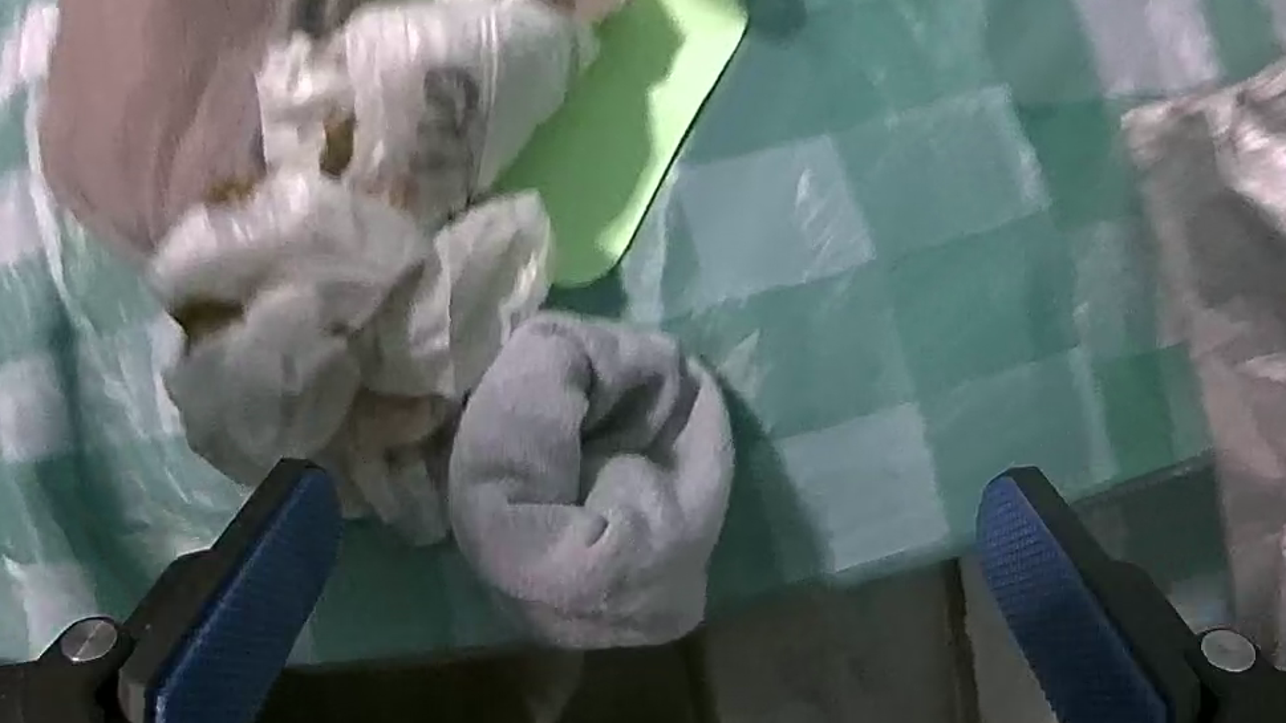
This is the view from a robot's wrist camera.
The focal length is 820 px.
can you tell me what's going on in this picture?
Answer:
an open gripper with blue pads is over a green and white checkered surface, with a bundled grey fabric item next to a messy heap of crumpled white material and a bright green flat thing.
From where this photo was taken, how far away is the object at 369,215?
Answer:
Approximately 14.0 cm.
Estimate, in the real 3D scene, the distance from the rolled grey sock at 601,467 to the object at 369,215.
Answer:
My estimate is 6.0 cm.
In the real world, how wide is the rolled grey sock at 601,467?
Answer:
Around 4.5 cm across.
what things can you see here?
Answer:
a rolled-up grey cloth item, some crumpled white material with brown marks, a bright green flat object, a pinkish-brown item, something shiny and silvery, a checkered table cover and two blue-padded gripper fingers.
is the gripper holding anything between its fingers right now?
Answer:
no, the fingers are open and not gripping anything.
